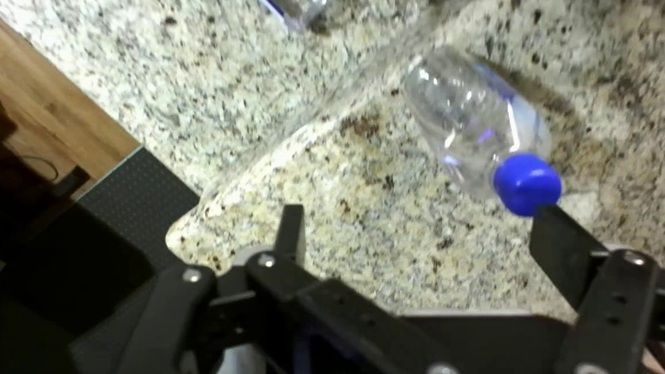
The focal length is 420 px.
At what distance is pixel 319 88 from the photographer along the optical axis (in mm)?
482

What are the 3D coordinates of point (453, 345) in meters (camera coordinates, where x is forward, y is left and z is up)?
(0.087, -0.025, -0.033)

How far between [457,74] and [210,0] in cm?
27.2

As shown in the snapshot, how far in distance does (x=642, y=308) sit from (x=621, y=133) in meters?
0.394

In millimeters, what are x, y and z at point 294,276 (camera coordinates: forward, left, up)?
(110, 10, -23)

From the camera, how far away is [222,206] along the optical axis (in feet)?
1.380

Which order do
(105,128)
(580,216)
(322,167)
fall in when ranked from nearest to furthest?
(322,167)
(580,216)
(105,128)

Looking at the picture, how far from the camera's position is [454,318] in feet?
0.316

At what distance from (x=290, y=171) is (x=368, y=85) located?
109 mm

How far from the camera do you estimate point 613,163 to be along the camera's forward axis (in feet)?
1.385

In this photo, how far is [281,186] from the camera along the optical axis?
41.1cm

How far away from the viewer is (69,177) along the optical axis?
4.759 feet

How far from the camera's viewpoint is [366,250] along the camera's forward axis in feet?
1.501

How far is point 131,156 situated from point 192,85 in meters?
1.083

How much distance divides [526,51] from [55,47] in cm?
46.6

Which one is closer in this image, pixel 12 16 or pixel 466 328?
pixel 466 328

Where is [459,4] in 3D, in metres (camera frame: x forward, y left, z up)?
(0.382, -0.117, 0.168)

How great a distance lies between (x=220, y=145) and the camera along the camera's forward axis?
51.2 cm

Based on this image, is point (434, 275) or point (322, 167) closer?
point (322, 167)

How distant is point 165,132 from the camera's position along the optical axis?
499mm

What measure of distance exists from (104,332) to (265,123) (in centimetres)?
171.6

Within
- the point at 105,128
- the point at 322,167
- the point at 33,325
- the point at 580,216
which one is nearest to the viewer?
the point at 322,167

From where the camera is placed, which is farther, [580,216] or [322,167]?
[580,216]
